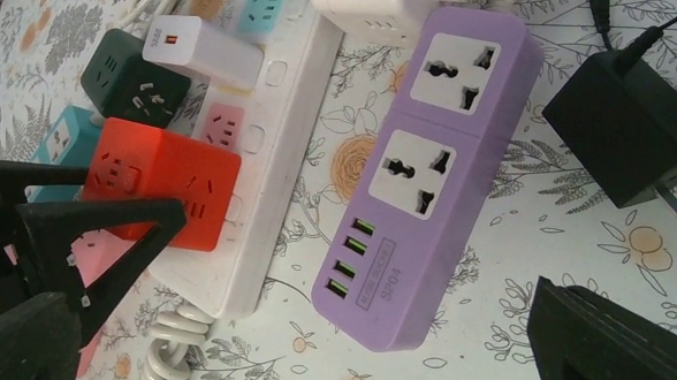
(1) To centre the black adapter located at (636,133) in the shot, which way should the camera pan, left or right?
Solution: right
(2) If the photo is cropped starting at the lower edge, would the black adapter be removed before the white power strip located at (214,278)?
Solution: no
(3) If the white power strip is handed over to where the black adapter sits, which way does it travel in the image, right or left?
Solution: right
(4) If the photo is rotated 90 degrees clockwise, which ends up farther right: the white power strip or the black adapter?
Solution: the black adapter
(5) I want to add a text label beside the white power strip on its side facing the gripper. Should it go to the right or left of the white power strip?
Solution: right
